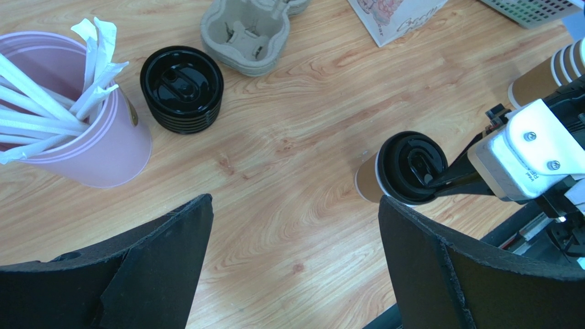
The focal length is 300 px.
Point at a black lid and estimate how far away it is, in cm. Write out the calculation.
Pixel: (181, 79)
Opposite edges: (142, 89), (223, 83)
Apparent span = √((223 − 142)² + (89 − 83)²) = 81 px
Real span ≈ 8.7 cm
Depth = focal length × real span ÷ apparent span = 300 × 8.7 ÷ 81 = 32.2 cm
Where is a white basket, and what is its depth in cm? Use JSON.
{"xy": [533, 16], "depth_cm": 56.6}
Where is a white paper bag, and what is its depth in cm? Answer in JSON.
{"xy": [390, 17], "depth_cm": 45.6}
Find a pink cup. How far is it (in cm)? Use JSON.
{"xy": [102, 159], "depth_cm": 28.1}
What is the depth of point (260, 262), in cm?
39.0
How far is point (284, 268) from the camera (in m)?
0.40
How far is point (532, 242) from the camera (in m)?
0.50
